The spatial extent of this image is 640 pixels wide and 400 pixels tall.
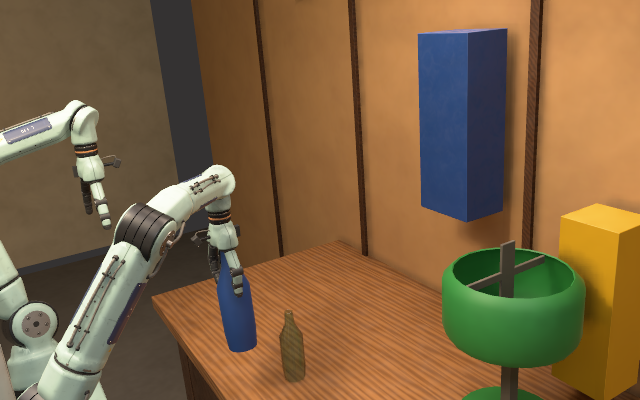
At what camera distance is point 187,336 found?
1.97 metres

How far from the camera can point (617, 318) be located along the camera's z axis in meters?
1.33

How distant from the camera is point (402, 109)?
208.6 centimetres

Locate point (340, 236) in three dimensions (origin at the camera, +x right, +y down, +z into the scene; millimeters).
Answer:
(97, 172, 2694)

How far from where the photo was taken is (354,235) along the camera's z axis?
2.58 meters

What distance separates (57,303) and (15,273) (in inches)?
116.50

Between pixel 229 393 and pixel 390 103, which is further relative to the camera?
pixel 390 103

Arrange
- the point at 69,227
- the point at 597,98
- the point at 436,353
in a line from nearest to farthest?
the point at 597,98
the point at 436,353
the point at 69,227

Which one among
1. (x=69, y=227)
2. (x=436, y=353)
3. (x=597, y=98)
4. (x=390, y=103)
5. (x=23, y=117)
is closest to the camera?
(x=597, y=98)

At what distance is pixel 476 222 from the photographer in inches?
74.26

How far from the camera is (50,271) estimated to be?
4709 millimetres

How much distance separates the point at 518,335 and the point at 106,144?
4449 millimetres

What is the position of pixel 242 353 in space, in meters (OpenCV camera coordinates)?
(-0.251, 0.498, 1.848)

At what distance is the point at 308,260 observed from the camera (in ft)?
8.22

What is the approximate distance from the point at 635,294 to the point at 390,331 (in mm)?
787

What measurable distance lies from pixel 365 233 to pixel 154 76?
329.3cm

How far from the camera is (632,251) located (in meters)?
1.30

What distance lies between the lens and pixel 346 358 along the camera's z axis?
1.78 meters

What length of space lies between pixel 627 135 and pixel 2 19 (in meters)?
4.51

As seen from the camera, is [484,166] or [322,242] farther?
[322,242]

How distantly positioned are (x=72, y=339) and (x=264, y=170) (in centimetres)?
225.8

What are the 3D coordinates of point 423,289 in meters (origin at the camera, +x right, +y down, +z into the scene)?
(0.394, 0.341, 2.171)
